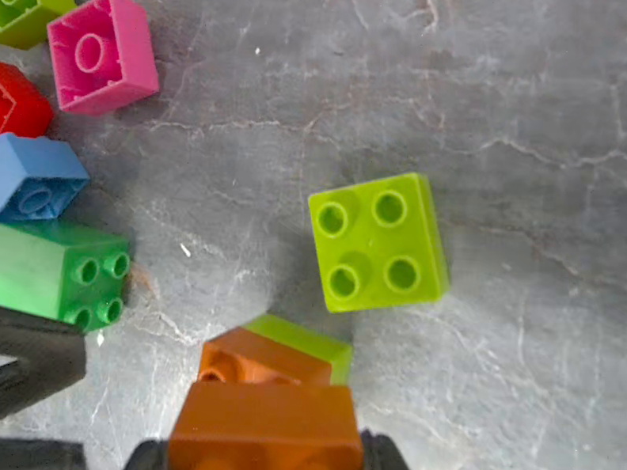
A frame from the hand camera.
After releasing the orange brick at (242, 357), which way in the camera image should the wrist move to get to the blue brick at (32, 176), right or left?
Left.
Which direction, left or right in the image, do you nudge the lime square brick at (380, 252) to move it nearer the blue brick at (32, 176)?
Left.
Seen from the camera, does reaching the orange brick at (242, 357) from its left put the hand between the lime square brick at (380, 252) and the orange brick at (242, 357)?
No.
